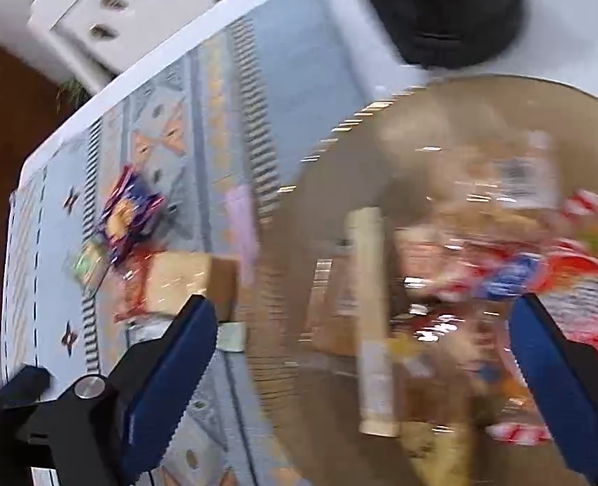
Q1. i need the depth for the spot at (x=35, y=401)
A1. 21.7 centimeters

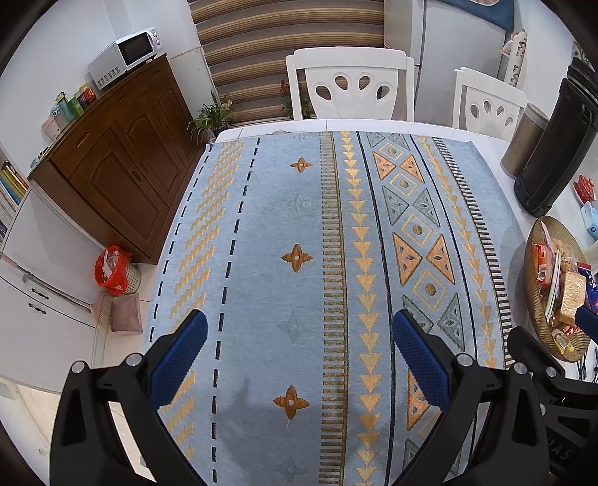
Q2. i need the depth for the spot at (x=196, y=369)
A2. 26.4 centimeters

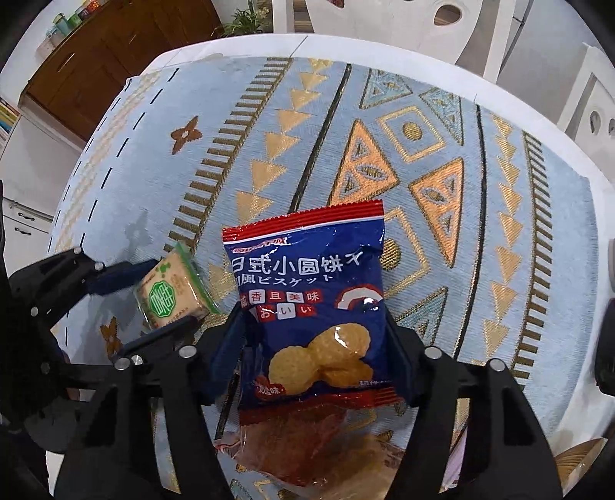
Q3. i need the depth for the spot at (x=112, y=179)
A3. 18.6 centimeters

